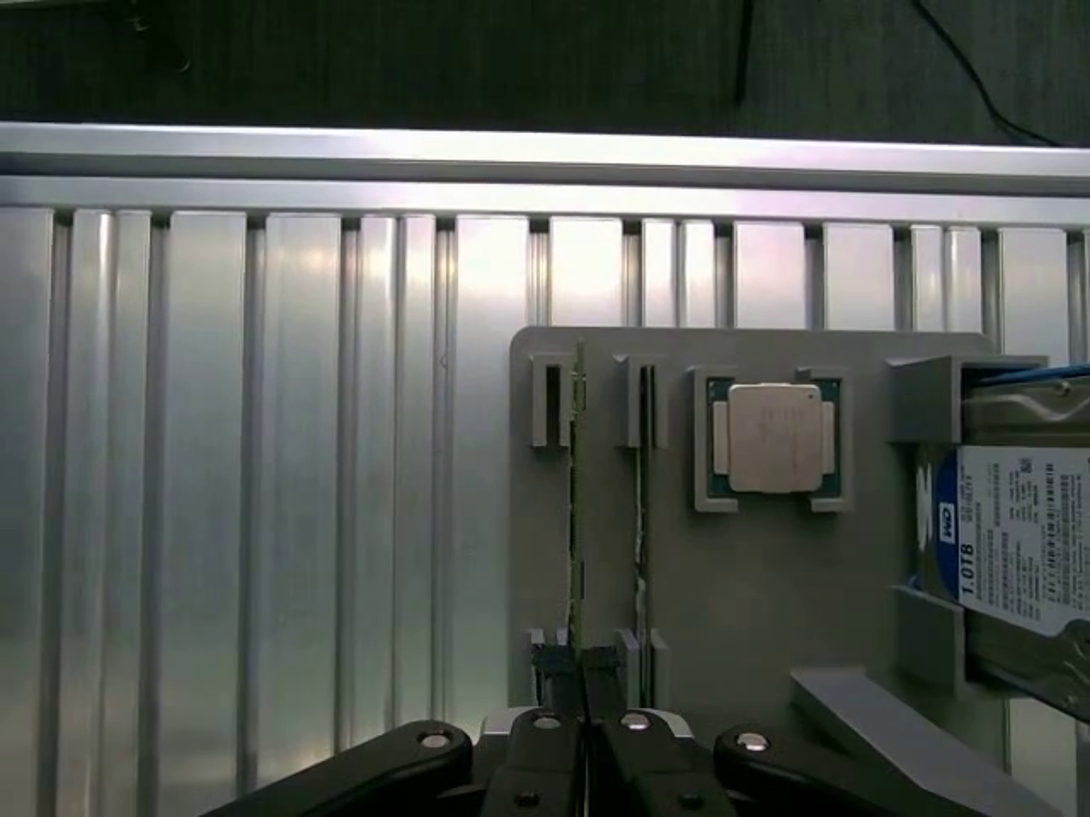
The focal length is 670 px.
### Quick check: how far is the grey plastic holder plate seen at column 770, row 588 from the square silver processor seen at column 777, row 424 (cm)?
I get 6.8 cm.

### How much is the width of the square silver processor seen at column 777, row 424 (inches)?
Approximately 1.5 in.

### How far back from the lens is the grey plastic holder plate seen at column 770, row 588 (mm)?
About 275 mm from the camera.

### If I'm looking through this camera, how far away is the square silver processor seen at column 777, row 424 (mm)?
About 265 mm from the camera.

